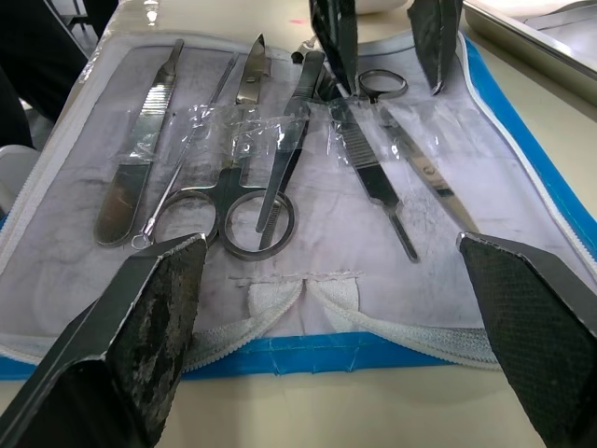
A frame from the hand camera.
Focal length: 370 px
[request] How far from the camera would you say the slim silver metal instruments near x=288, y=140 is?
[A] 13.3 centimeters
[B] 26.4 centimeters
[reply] A
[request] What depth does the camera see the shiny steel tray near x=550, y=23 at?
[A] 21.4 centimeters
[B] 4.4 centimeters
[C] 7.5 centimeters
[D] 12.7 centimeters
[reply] A
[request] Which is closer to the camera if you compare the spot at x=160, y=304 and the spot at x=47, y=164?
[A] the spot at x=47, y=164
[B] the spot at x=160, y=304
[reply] B
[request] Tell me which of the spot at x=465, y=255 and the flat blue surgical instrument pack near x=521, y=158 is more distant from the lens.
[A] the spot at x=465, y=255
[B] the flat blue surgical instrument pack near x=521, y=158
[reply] B
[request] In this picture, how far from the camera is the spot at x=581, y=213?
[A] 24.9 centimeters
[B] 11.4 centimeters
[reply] B
